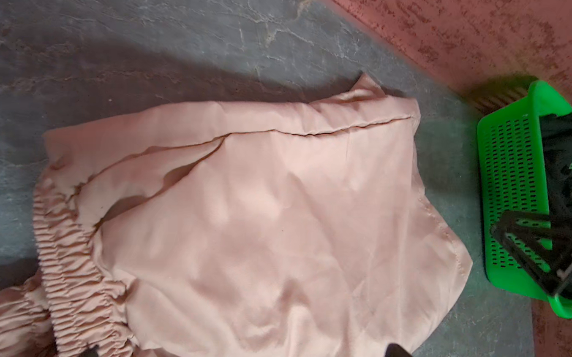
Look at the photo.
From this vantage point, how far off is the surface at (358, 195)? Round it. 34 centimeters
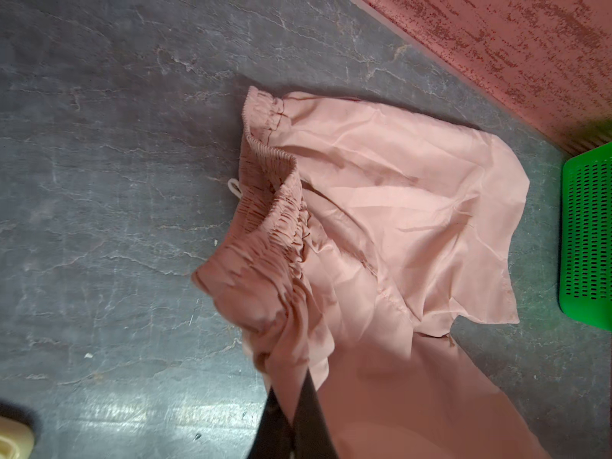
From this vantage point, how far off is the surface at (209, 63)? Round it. 29 centimeters
